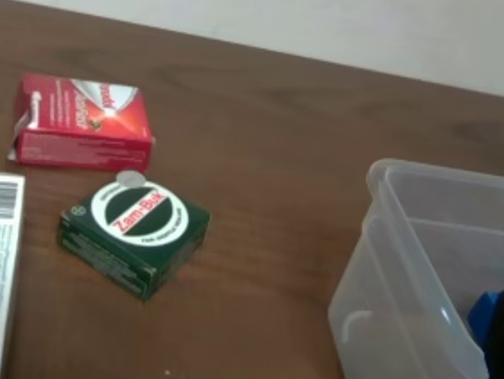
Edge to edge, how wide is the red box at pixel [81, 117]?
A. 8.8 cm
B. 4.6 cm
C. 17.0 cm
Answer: A.
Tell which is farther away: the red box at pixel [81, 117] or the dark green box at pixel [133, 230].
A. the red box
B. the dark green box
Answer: A.
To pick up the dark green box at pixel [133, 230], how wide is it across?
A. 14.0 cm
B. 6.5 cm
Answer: B.
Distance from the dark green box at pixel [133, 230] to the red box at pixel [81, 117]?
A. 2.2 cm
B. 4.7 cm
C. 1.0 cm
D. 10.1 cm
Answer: D.
